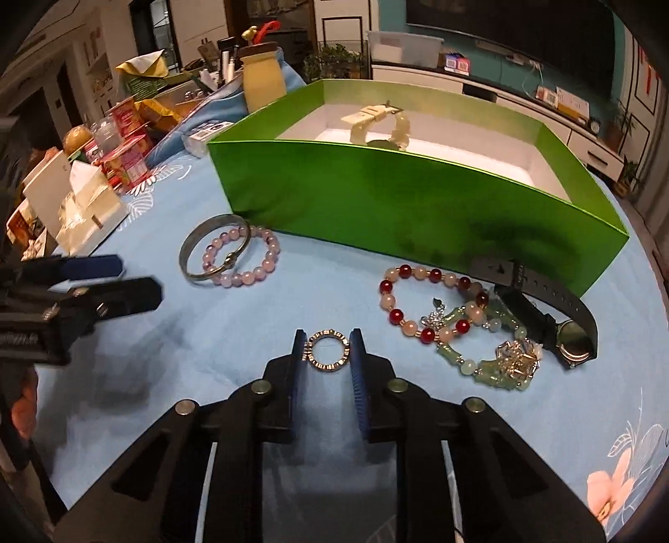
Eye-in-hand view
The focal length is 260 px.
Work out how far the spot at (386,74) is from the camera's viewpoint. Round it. Roughly 127cm.
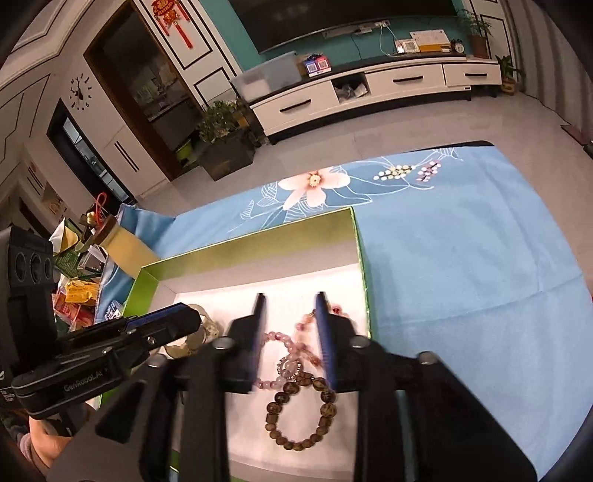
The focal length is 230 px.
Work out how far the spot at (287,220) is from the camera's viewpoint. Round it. Roughly 31cm.
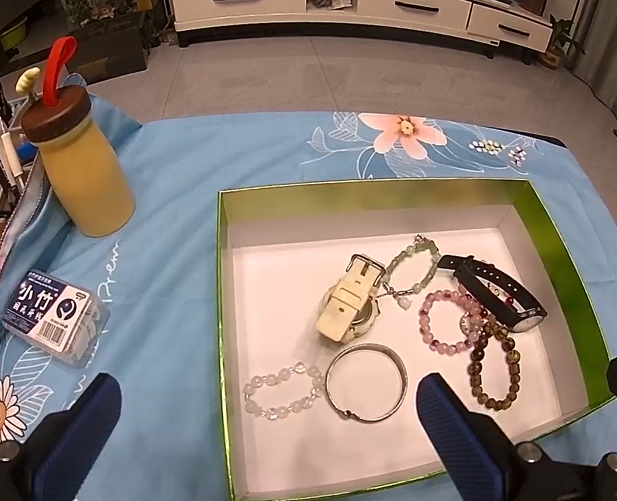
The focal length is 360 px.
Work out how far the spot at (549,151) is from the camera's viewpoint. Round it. Roughly 45cm.
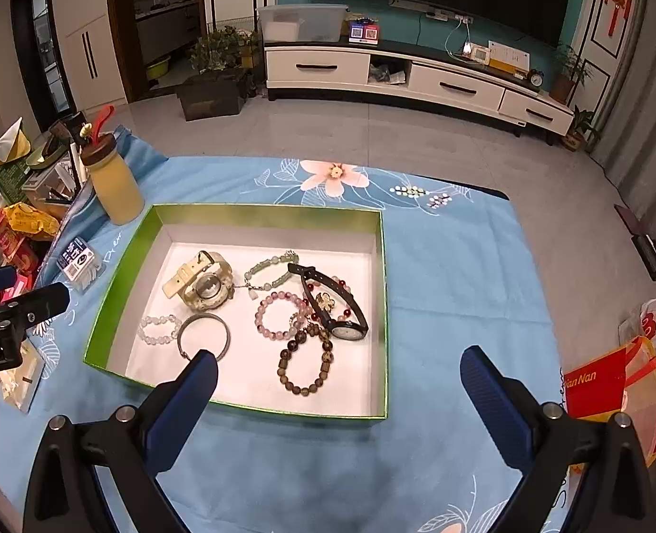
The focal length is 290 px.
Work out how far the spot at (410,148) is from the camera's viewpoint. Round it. Roughly 132cm.
